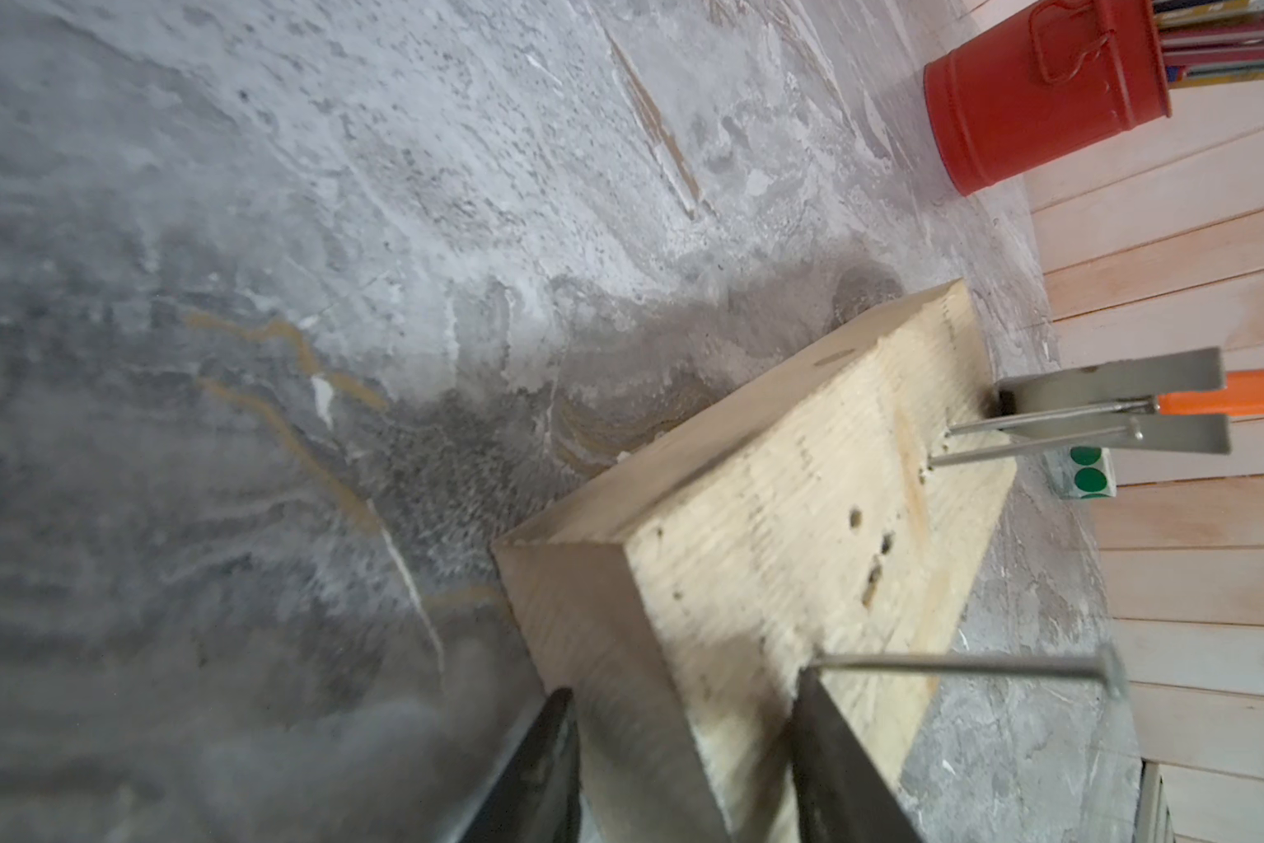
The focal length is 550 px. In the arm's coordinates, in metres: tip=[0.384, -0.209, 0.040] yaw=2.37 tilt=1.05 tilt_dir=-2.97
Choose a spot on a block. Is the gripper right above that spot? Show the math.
Block: pixel (773, 540)
Spot straight below the gripper: (685, 703)
Gap right in the picture ≈ 0.009 m
Gap up in the picture ≈ 0.025 m
Picture right, in the arm's axes = (cos(yaw), sin(yaw)) = (cos(2.37), sin(2.37)) = (-0.717, 0.697)
Picture up, in the arm's axes = (-sin(yaw), cos(yaw)) = (-0.697, -0.717)
Move = gap right * picture right + gap up * picture up = 0.009 * (-0.717, 0.697) + 0.025 * (-0.697, -0.717) = (-0.024, -0.012) m
New position = tip + move = (0.384, -0.209) + (-0.024, -0.012) = (0.360, -0.221) m
Distance to move = sqrt((-0.024)^2 + (-0.012)^2) = 0.027 m
Lined up (within 0.02 m)? 0.027 >= 0.02, so no
